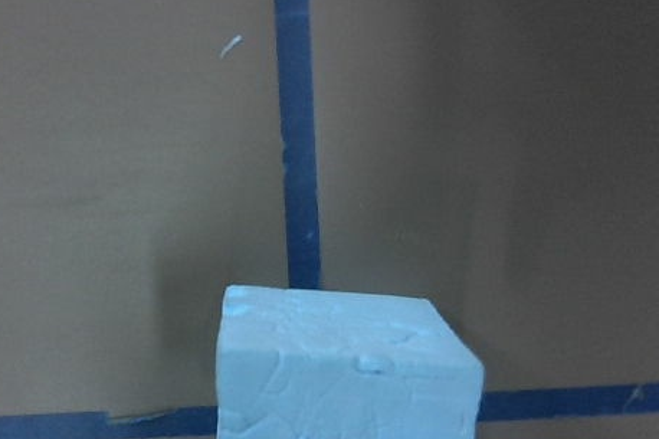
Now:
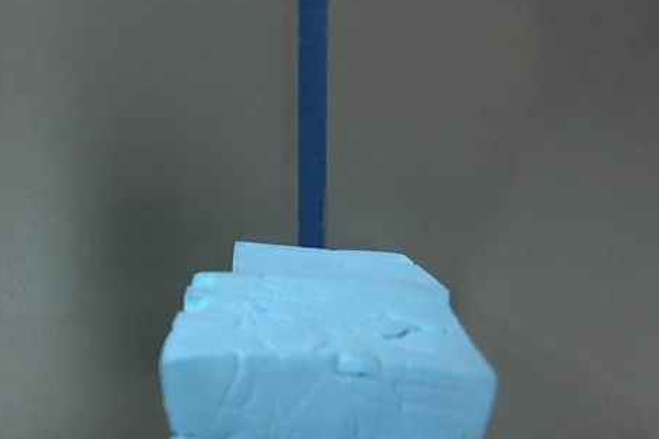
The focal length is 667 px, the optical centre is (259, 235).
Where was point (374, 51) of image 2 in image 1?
out of view
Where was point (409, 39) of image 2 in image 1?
out of view
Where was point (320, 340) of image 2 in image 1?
moved
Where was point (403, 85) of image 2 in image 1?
out of view
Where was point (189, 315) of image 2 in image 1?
moved
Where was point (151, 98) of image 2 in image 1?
out of view
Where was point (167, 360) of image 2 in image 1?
moved
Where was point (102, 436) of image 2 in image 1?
out of view
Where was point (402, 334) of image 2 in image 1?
moved
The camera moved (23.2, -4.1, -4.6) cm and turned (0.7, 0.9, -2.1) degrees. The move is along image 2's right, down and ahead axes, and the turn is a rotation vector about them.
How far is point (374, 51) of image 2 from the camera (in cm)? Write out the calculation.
Same point in image 1: out of view, so can't triangulate
Estimated depth ≈ 23.0 cm
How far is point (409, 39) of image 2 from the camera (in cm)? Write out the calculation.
Same point in image 1: out of view, so can't triangulate
Estimated depth ≈ 22.9 cm
